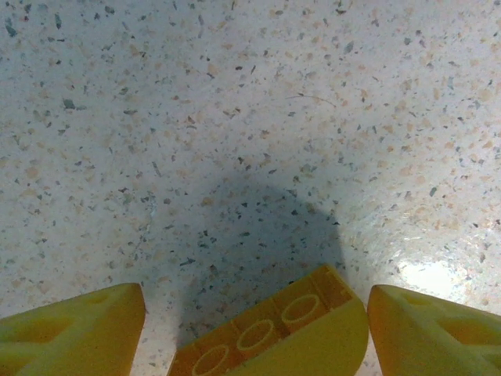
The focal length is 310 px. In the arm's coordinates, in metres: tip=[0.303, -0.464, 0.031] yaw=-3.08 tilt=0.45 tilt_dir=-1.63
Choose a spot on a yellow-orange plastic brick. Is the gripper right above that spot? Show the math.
Yellow-orange plastic brick: pixel (310, 329)
Going straight down, the gripper lands at: (252, 282)
Gap right in the image: about 0.015 m
Gap up in the image: about -0.003 m
Image right, in the arm's axes = (cos(yaw), sin(yaw)) = (cos(-3.08), sin(-3.08)) = (-0.998, -0.062)
Image up, in the arm's axes = (-sin(yaw), cos(yaw)) = (0.062, -0.998)
Move = gap right * image right + gap up * image up = 0.015 * (-0.998, -0.062) + (-0.003) * (0.062, -0.998) = (-0.015, 0.002) m
Target = tip + move = (0.303, -0.464) + (-0.015, 0.002) = (0.288, -0.462) m
Distance to move = sqrt((-0.015)^2 + 0.002^2) = 0.015 m
Lined up (within 0.02 m)? 0.015 < 0.02, so yes
